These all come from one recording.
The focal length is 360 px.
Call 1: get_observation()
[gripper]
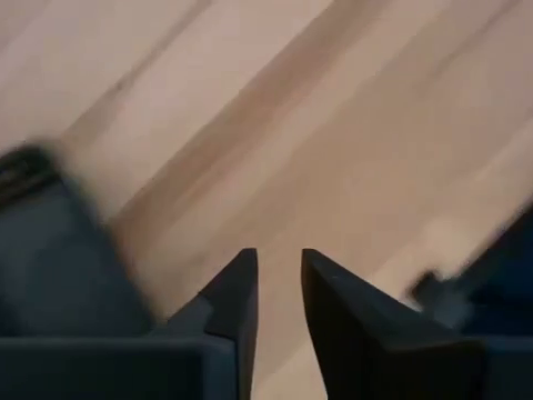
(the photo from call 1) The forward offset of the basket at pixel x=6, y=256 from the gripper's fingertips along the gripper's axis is 2.9 in.
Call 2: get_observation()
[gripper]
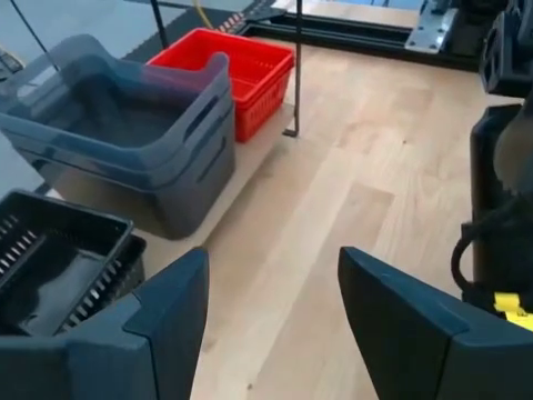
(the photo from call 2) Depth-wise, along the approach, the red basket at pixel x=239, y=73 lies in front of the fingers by 16.1 in.
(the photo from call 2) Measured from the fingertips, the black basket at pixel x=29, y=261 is 13.4 in away.
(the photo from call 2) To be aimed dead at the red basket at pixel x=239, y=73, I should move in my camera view up.
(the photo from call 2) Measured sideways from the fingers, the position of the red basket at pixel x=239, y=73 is 0.6 in to the left.
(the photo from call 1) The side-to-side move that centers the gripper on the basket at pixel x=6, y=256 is 5.4 in to the left.
